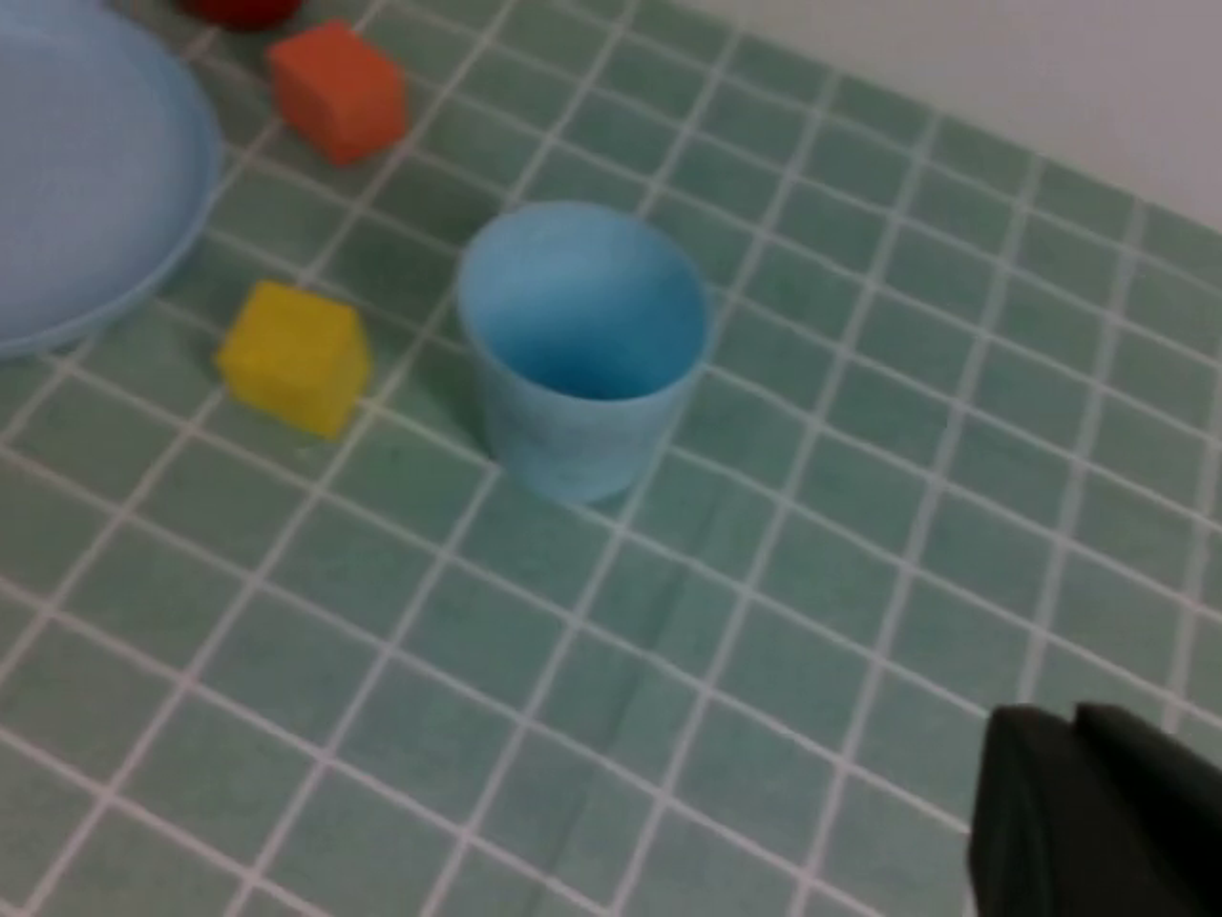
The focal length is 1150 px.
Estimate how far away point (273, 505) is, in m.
0.387
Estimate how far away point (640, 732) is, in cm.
36.5
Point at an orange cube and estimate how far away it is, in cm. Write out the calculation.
Pixel: (338, 85)
Opposite edges: (282, 115), (399, 69)
Size in pixels = √((399 - 282)² + (115 - 69)²) = 126 px
Real size ≈ 5.2 cm
Depth = focal length × real size / size in pixels = 1150 × 5.2 / 126 = 47.5 cm
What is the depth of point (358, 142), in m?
0.459
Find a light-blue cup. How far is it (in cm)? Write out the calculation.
Pixel: (583, 350)
Opposite edges: (556, 201), (628, 488)
Size in pixels = √((628 - 556)² + (488 - 201)²) = 296 px
Real size ≈ 10.1 cm
Depth = focal length × real size / size in pixels = 1150 × 10.1 / 296 = 39.2 cm
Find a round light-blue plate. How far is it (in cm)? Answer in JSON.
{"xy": [84, 184], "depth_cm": 43.5}
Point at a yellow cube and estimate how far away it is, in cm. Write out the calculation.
Pixel: (294, 358)
Opposite edges: (234, 323), (365, 389)
Size in pixels = √((365 - 234)² + (389 - 323)²) = 147 px
Real size ≈ 5.2 cm
Depth = focal length × real size / size in pixels = 1150 × 5.2 / 147 = 40.7 cm
